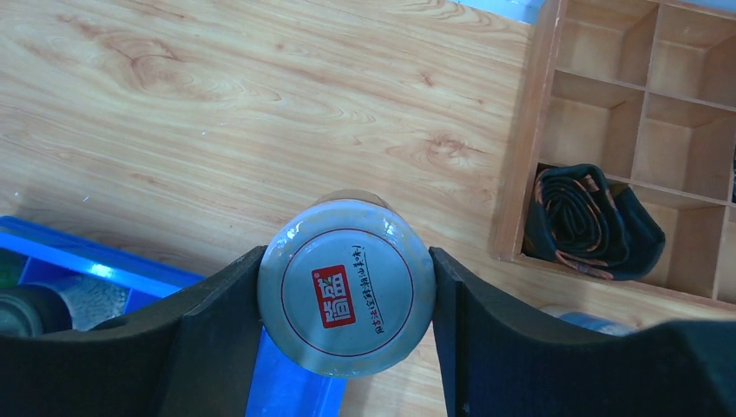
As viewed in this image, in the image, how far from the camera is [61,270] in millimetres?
302

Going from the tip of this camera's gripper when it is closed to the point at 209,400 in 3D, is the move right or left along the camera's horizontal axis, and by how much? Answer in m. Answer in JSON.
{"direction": "left", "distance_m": 0.031}

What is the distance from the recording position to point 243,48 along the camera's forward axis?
369 millimetres

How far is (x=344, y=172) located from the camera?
35.8cm

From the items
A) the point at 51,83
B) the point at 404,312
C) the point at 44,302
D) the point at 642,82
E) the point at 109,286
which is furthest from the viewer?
the point at 51,83

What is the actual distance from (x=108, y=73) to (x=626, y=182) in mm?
488

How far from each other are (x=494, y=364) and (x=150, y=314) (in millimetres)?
73

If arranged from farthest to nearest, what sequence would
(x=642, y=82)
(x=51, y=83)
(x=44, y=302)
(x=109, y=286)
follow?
(x=51, y=83)
(x=642, y=82)
(x=109, y=286)
(x=44, y=302)

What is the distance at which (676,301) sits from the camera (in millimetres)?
354

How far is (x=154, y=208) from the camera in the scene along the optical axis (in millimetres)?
350

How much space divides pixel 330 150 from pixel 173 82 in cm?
16.9

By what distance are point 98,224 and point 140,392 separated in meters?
0.355

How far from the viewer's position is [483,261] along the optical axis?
0.353 m

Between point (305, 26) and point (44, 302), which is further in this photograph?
point (305, 26)

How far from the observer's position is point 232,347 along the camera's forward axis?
0.103 meters

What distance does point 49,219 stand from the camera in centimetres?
34.7

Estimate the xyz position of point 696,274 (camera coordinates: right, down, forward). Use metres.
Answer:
(0.291, 0.060, 0.324)

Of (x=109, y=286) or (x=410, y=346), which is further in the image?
(x=109, y=286)

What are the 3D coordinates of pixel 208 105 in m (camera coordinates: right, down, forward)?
(-0.152, -0.098, 0.362)

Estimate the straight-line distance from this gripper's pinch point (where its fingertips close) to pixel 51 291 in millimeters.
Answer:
228

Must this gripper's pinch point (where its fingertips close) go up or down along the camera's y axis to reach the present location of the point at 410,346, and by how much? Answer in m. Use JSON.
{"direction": "down", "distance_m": 0.028}

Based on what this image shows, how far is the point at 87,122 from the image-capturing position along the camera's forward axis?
0.357 meters

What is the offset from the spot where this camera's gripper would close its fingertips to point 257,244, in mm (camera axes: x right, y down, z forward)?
(-95, 16, 200)

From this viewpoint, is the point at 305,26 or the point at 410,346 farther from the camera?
the point at 305,26

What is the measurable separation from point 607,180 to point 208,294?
33.8 centimetres

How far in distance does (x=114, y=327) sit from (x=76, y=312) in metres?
0.246

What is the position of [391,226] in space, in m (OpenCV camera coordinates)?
(0.009, 0.007, 0.123)
